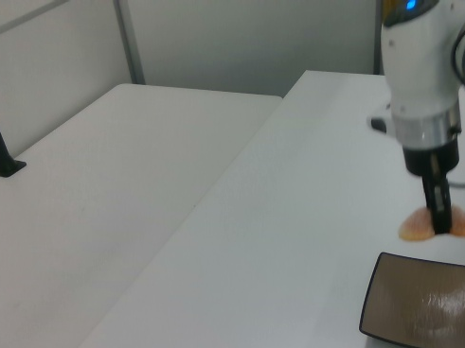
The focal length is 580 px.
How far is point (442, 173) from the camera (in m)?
0.805
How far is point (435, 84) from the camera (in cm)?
71.3
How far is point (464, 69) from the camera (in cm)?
69.8
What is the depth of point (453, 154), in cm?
79.8
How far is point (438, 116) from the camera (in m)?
0.741
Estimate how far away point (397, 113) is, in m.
0.768
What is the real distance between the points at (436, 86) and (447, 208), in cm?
18.0
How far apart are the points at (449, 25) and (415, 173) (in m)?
0.210
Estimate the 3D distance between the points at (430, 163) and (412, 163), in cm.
2.7
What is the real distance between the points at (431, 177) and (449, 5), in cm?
23.0
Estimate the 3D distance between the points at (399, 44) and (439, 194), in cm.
23.0
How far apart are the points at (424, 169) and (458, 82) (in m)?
0.125
